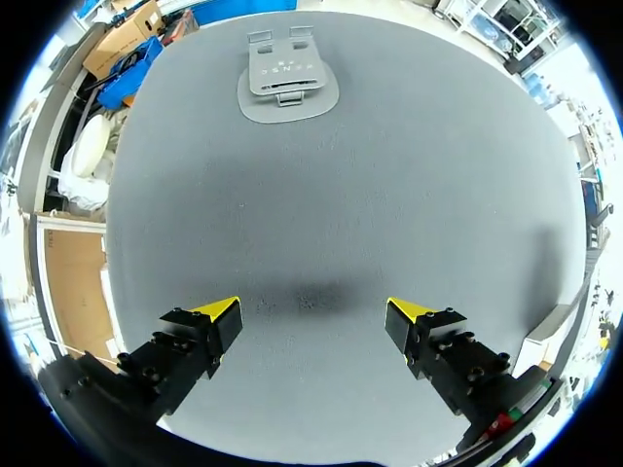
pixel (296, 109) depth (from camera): 13.8 cm
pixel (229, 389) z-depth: 12.2 cm
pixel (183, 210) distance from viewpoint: 12.9 cm
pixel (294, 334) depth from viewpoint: 12.9 cm
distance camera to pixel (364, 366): 13.0 cm
